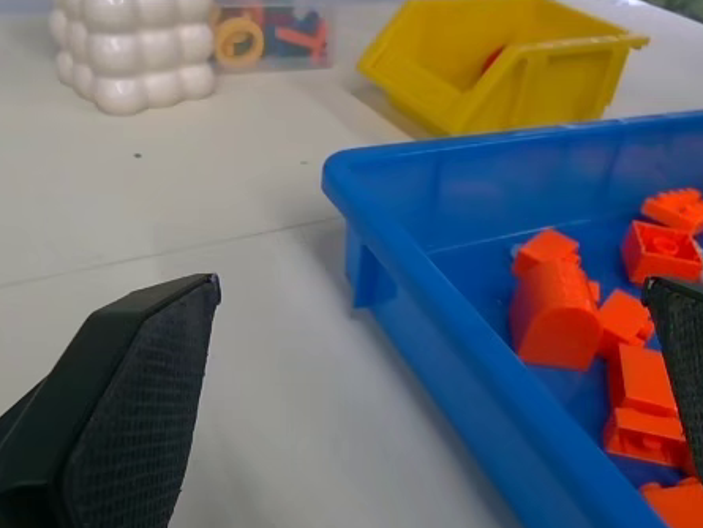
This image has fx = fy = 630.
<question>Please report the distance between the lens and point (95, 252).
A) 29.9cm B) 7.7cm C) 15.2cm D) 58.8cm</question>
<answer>A</answer>
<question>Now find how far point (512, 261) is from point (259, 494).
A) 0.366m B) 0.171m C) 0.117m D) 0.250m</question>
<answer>B</answer>
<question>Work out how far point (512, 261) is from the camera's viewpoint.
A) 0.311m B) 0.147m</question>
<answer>A</answer>
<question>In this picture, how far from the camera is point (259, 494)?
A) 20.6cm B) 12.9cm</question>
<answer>A</answer>
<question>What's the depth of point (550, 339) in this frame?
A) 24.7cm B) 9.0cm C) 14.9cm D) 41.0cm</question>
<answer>A</answer>
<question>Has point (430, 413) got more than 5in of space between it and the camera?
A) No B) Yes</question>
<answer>B</answer>
